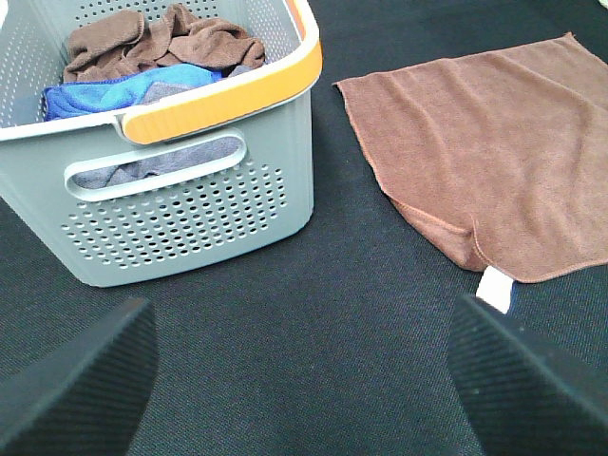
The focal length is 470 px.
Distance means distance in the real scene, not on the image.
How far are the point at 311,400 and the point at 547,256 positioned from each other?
0.24 metres

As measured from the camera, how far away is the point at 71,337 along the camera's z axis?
39.9 cm

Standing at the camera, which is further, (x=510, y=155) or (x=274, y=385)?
(x=510, y=155)

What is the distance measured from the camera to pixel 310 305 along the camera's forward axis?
402 mm

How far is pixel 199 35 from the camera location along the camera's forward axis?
0.56 metres

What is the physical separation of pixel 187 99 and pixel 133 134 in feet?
0.13

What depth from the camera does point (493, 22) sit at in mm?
677

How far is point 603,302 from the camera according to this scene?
0.39 meters

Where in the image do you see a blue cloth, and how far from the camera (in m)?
[115, 90], 0.498 m

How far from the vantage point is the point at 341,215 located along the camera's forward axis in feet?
1.52

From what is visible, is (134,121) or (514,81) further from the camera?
(514,81)

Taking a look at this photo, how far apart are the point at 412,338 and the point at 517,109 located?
1.053ft

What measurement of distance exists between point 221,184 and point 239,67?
0.771 ft

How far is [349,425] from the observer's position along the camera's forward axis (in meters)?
0.34

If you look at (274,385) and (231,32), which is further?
(231,32)

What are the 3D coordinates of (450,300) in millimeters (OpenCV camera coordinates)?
(125, 79, 396)

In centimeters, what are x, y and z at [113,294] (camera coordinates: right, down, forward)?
(-17.0, 7.8, 42.4)

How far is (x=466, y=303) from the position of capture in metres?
0.11
